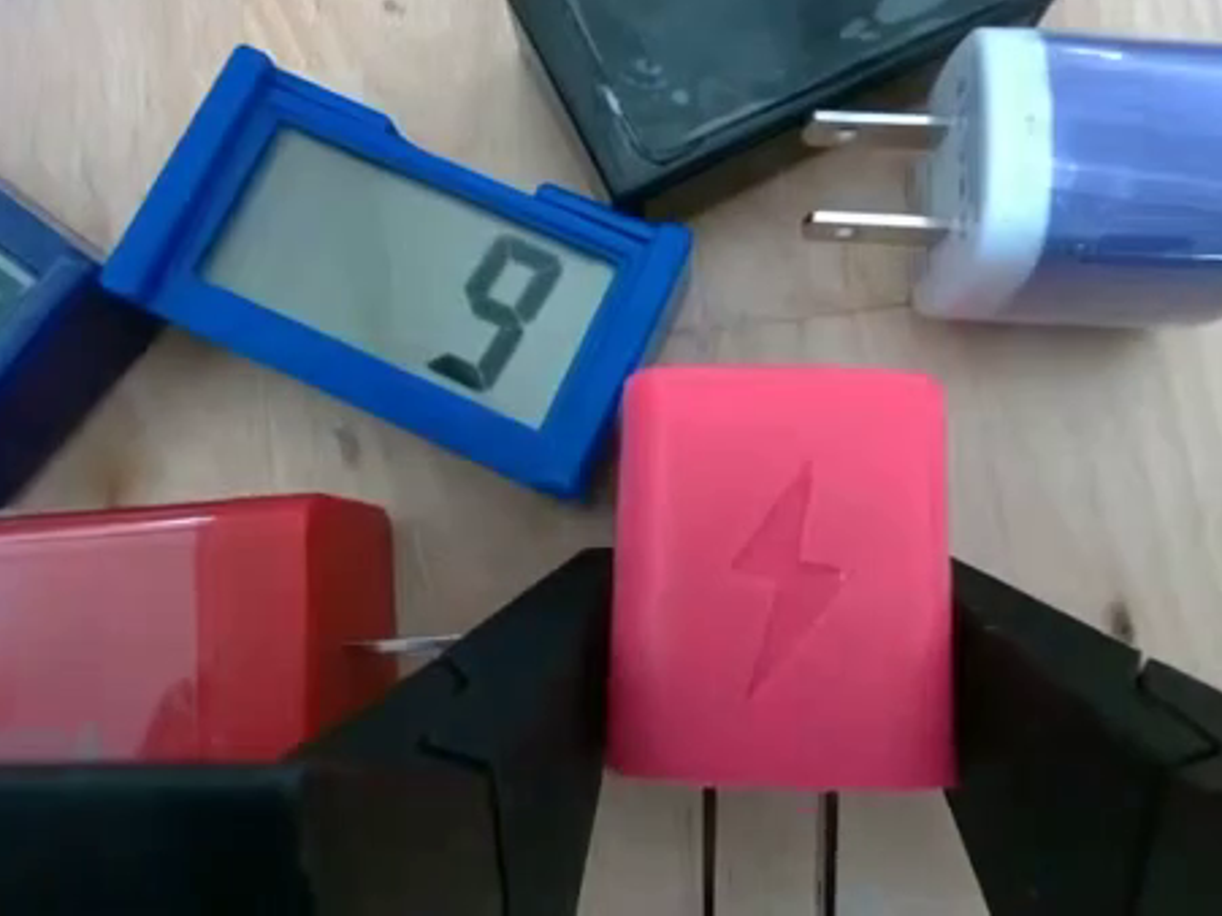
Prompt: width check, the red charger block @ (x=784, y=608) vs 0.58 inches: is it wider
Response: yes

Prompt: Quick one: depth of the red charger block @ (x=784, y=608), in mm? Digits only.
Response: 80

